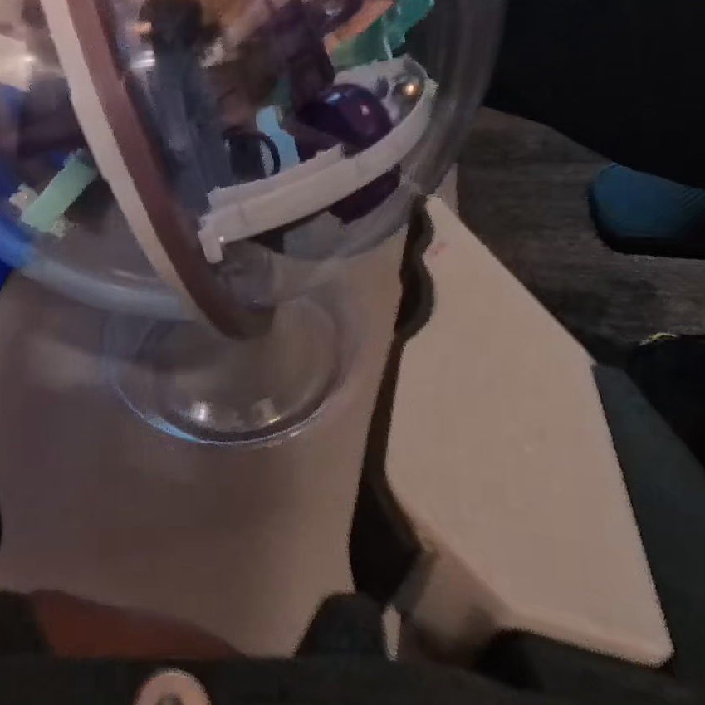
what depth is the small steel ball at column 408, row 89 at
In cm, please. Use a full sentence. In this image, the depth of the small steel ball at column 408, row 89 is roughly 12.2 cm.
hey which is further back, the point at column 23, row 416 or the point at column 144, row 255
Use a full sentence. Ranking the point at column 23, row 416 and the point at column 144, row 255 by depth, the farther comes out as the point at column 23, row 416.
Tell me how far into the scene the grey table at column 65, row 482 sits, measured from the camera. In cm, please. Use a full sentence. Measured from the camera, the grey table at column 65, row 482 is 25.1 cm away.
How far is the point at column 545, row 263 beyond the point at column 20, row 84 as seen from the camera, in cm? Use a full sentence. The front-to-back separation from the point at column 20, row 84 back to the point at column 545, row 263 is 124.6 cm.
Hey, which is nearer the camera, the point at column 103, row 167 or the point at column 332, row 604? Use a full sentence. Between the point at column 103, row 167 and the point at column 332, row 604, the lens is nearest to the point at column 332, row 604.
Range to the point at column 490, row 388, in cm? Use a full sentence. The point at column 490, row 388 is at a depth of 9.2 cm.
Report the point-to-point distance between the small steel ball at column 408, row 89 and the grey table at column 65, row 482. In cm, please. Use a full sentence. Measured point to point, the small steel ball at column 408, row 89 and the grey table at column 65, row 482 are 20.3 cm apart.
